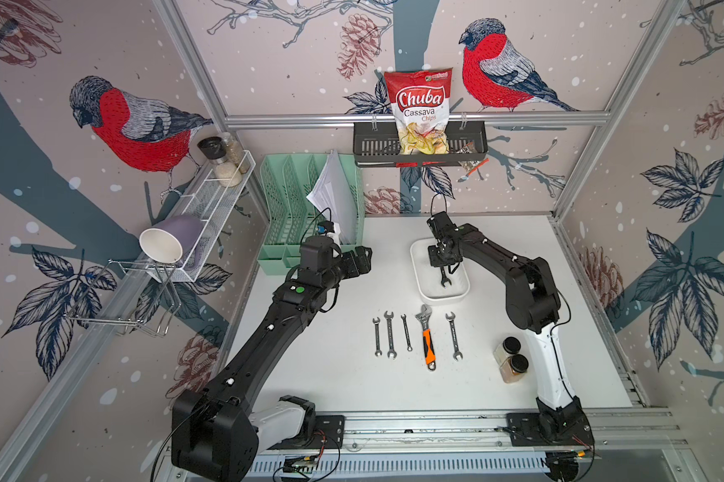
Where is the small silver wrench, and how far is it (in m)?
(378, 353), 0.875 m
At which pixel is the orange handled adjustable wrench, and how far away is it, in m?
(430, 360), 0.857 m
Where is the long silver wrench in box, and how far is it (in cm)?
(457, 353), 87.3 cm
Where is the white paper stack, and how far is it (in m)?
(333, 192), 0.952 m
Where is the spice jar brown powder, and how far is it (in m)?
(513, 368), 0.755 m
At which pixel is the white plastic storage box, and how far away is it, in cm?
(429, 281), 102.0 cm
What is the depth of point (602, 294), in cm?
102.3
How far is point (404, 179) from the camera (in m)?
1.178
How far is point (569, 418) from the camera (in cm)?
64.9
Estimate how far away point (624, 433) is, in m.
0.746
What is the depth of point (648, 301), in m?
0.834
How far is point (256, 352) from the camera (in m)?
0.466
